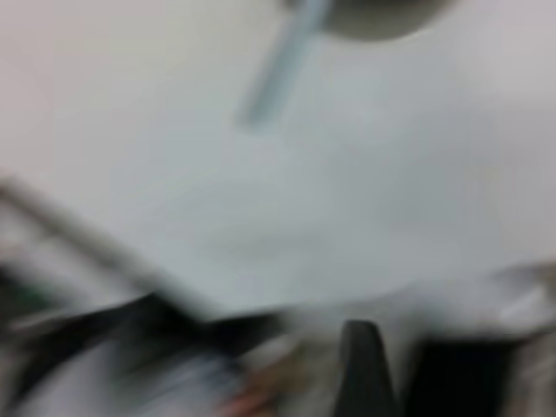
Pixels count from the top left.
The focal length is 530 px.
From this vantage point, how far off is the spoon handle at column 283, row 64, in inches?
14.3
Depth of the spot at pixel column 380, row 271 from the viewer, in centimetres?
54.3
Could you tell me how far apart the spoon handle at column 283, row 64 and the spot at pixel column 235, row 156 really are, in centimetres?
13.0
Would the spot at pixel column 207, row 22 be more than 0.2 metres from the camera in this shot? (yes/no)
Yes
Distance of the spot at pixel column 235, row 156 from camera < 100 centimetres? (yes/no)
Yes
